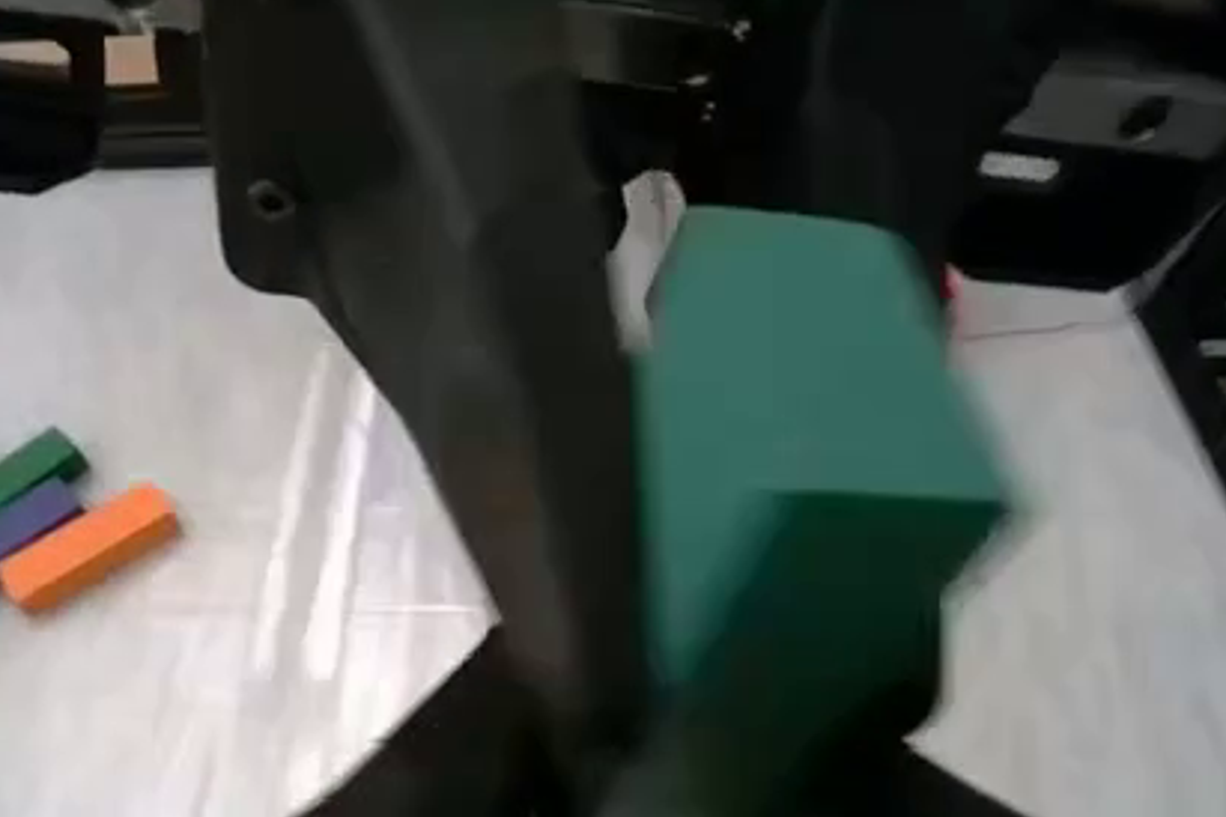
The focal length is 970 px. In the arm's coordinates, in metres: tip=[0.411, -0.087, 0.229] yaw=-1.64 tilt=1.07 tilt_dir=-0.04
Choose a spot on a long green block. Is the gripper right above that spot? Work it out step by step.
Long green block: pixel (800, 487)
Going straight down, the gripper lands at: (583, 678)
Gap right in the image ≈ 0.011 m
Gap up in the image ≈ -0.022 m (measured in the arm's xy plane; from this camera angle, the point appears above the landing spot)
Image right, in the arm's axes = (cos(yaw), sin(yaw)) = (cos(-1.64), sin(-1.64)) = (-0.069, -0.998)
Image up, in the arm's axes = (-sin(yaw), cos(yaw)) = (0.998, -0.069)
Move = gap right × image right + gap up × image up = 0.011 × (-0.069, -0.998) + (-0.022) × (0.998, -0.069) = (-0.023, -0.009) m
Target = tip + move = (0.411, -0.087) + (-0.023, -0.009) = (0.388, -0.096) m
Distance to move = √((-0.023)² + (-0.009)²) = 0.025 m
Lined up (within 0.02 m)? 0.025 ≥ 0.02, so no
